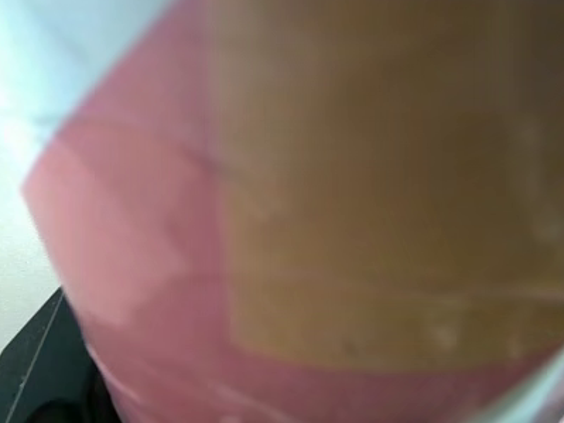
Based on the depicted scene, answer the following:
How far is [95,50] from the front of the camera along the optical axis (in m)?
0.06

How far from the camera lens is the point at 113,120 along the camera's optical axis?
0.195 ft

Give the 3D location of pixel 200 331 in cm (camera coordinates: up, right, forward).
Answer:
(-1.2, -0.8, 5.7)

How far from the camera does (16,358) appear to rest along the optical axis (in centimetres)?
6.1

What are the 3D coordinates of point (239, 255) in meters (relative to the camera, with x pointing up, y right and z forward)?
(-0.004, -0.004, 0.057)

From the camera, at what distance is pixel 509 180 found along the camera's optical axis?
2.40 inches

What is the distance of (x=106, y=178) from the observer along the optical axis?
0.202 ft

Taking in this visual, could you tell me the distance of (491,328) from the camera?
0.188 ft

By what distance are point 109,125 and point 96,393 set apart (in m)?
0.03

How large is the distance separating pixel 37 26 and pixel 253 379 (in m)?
0.05

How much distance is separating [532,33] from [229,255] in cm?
3.9

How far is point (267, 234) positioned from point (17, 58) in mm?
41

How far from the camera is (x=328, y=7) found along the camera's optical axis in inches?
2.08

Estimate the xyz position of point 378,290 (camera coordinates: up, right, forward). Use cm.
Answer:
(-0.8, 1.0, 5.7)

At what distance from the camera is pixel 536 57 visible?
0.06 m

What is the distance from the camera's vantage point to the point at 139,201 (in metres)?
0.06
